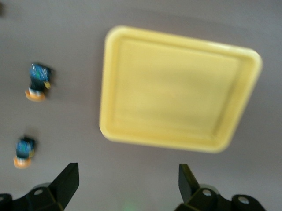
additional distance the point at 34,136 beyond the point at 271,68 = 64 mm
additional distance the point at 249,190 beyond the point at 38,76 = 182 mm
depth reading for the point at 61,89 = 409 mm
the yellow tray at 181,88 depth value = 410 mm
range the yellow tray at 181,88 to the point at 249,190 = 434 mm
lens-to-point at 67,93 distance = 412 mm
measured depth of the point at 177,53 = 378 mm
